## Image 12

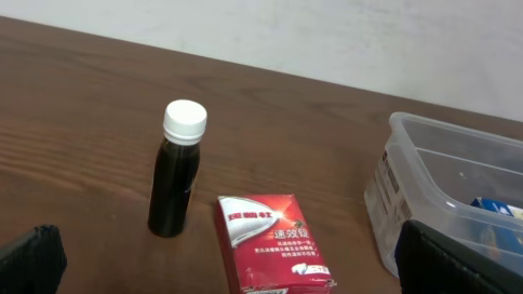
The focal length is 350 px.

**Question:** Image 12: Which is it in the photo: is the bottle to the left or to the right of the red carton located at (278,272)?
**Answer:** left

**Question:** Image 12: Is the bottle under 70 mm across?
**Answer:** yes

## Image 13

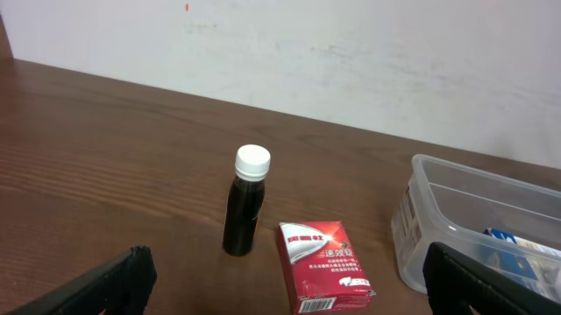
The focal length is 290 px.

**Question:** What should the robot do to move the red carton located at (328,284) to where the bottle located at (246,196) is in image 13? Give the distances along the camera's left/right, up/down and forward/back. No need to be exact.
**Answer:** left: 71 mm / up: 75 mm / forward: 6 mm

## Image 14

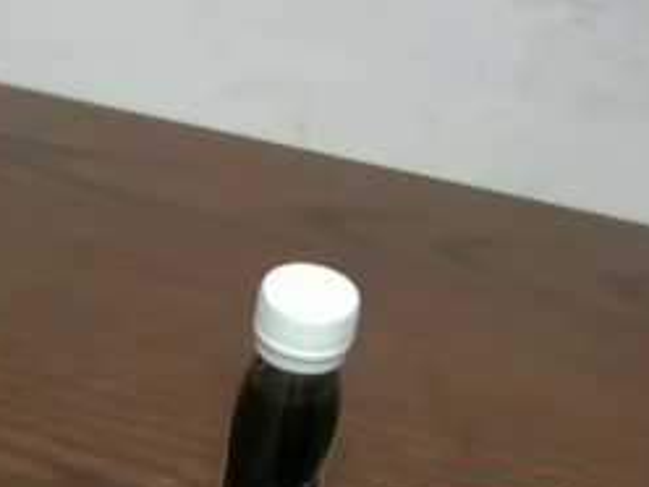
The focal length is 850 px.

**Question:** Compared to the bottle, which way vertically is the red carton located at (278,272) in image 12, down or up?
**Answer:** down

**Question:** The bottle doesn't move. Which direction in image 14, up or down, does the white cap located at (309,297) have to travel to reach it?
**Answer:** down

